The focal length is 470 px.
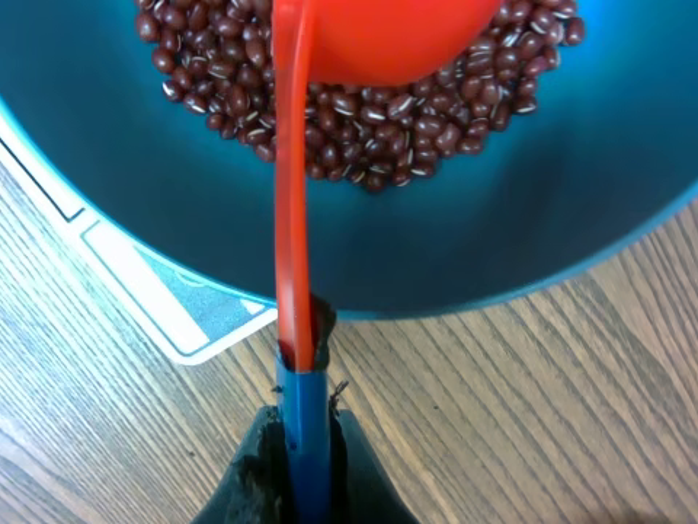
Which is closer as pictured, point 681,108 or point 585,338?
point 681,108

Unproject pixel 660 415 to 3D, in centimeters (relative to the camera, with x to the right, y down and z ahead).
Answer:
(14.3, 7.1, 22.4)

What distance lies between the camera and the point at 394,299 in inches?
4.18

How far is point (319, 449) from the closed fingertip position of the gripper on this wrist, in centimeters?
2.6

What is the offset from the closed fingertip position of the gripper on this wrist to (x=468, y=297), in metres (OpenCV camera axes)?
(0.031, -0.027, 0.007)

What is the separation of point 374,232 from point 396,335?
0.299 ft

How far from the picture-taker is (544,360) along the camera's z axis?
0.710 ft

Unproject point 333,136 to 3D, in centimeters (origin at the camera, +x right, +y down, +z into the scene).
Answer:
(-0.5, -3.8, 14.2)

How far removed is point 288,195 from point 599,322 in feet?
0.60

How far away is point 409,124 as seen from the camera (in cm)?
14.1

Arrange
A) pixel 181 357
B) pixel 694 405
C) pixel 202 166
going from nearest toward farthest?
pixel 202 166 < pixel 181 357 < pixel 694 405

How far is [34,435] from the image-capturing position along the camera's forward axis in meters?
0.23

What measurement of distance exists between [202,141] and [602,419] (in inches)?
8.38

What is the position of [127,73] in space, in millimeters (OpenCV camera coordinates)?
(-62, -53, 128)

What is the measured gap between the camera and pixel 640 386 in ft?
0.72

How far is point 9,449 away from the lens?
0.23 metres

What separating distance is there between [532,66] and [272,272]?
95mm

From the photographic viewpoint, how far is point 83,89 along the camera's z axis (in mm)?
112

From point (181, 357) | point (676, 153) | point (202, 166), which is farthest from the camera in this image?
point (181, 357)

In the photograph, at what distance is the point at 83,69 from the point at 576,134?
0.13m

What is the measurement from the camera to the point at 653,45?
0.12 meters

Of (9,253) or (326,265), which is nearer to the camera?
(326,265)

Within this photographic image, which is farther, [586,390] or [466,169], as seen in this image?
[586,390]

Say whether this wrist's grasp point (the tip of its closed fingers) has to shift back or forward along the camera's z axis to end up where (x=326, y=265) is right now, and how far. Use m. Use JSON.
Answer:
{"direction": "forward", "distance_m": 0.025}

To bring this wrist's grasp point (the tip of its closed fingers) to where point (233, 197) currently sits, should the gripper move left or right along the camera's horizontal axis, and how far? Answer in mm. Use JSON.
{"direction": "left", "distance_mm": 27}

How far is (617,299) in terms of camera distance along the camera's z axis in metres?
0.21

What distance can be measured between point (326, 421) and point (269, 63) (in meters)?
0.10
